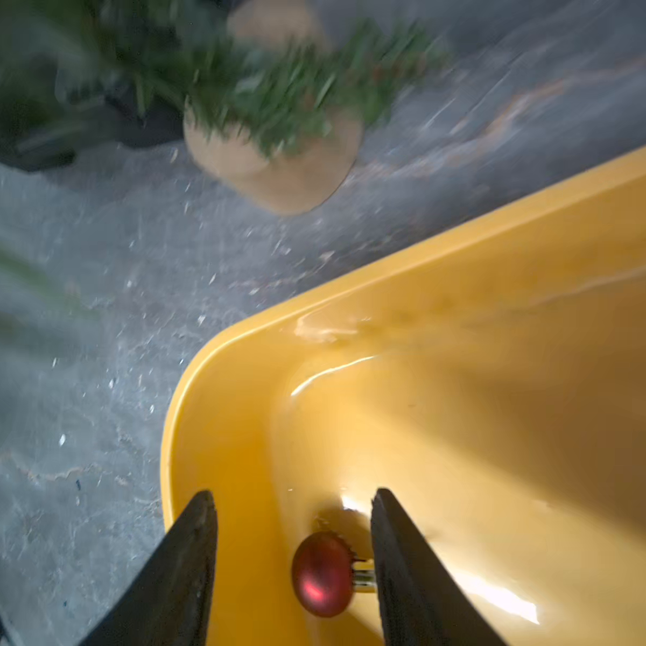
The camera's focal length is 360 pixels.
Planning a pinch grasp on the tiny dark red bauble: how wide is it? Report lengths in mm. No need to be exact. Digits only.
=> 27
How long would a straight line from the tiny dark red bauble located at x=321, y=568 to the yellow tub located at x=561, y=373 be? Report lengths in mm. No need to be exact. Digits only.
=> 122
